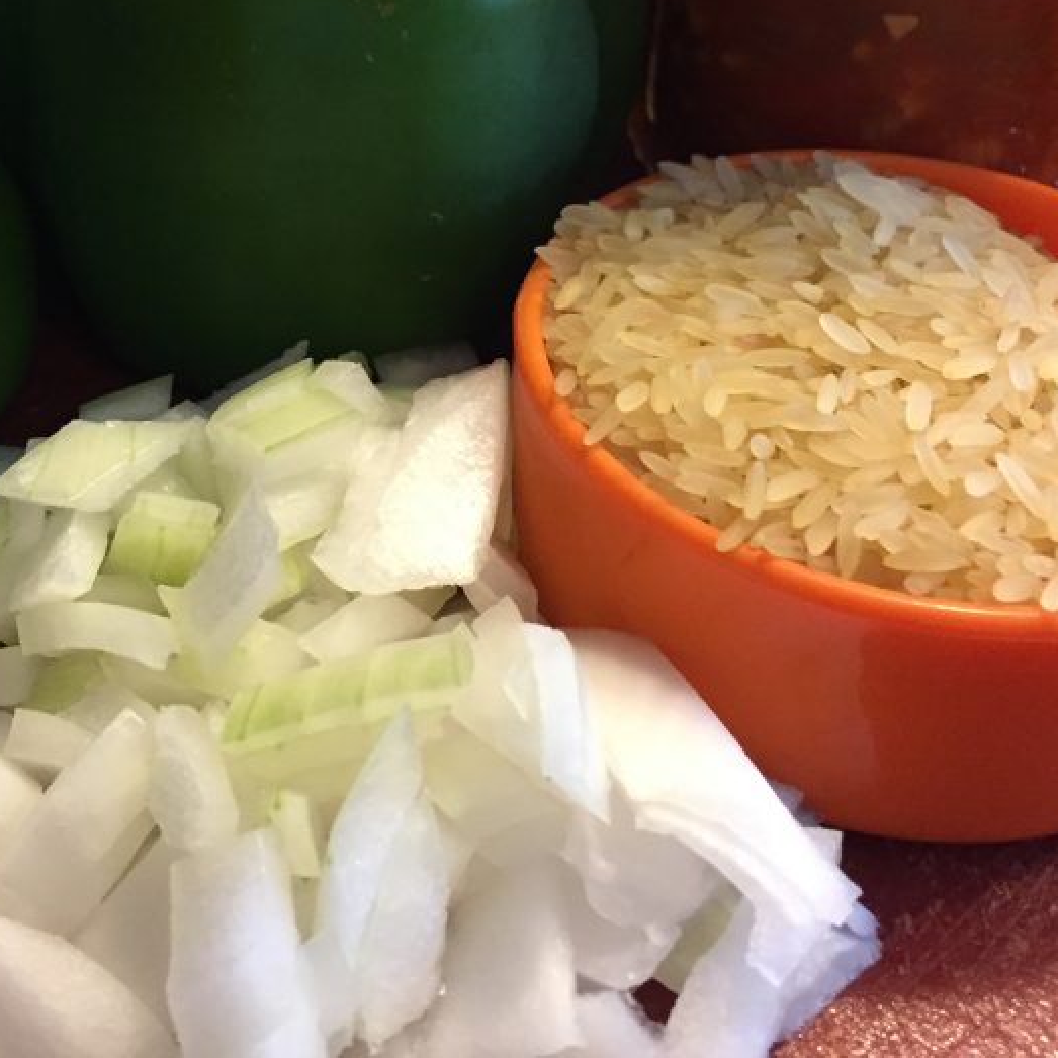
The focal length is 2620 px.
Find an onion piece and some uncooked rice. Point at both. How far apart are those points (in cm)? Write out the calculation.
Onion piece: pixel (709, 798), depth ≈ 23.6 cm
Uncooked rice: pixel (891, 385), depth ≈ 24.8 cm
Difference in the image plane ≈ 4.1 cm
Depth difference = 24.8 - 23.6 = 1.2 cm
Straight-line distance = √(difference in the image plane² + depth difference²) = √(4.1² + 1.2²) = 4.3 cm
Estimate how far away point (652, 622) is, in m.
0.251
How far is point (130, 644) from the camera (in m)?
0.254
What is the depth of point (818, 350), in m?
0.251
